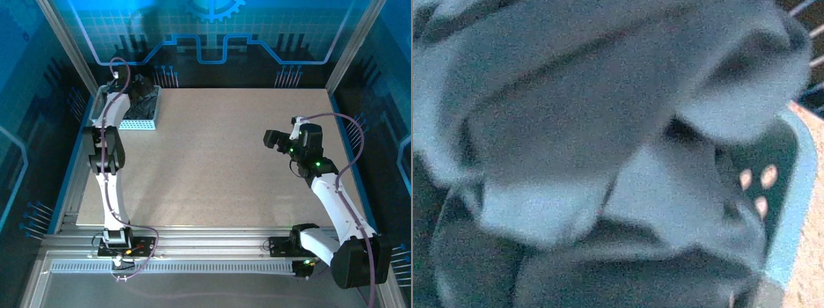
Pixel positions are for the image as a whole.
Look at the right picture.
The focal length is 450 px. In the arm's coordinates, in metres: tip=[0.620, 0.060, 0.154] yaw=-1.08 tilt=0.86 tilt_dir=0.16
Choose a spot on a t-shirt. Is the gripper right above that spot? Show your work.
T-shirt: pixel (577, 51)
Going straight down, the gripper lands at: (548, 266)
Error right in the image ≈ -0.012 m (measured in the arm's xy plane; from this camera angle, the point appears right of the landing spot)
Error up in the image ≈ 0.045 m
Image right, in the arm's axes = (cos(yaw), sin(yaw)) = (cos(-1.08), sin(-1.08)) = (0.471, -0.882)
Image up, in the arm's axes = (-sin(yaw), cos(yaw)) = (0.882, 0.471)
Move = error right * image right + error up * image up = -0.012 * (0.471, -0.882) + 0.045 * (0.882, 0.471) = (0.034, 0.032) m
Goal = tip + move = (0.620, 0.060) + (0.034, 0.032) = (0.654, 0.092) m
Distance to move = sqrt(0.034^2 + 0.032^2) = 0.047 m
Lined up (within 0.02 m)? 0.047 >= 0.02, so no
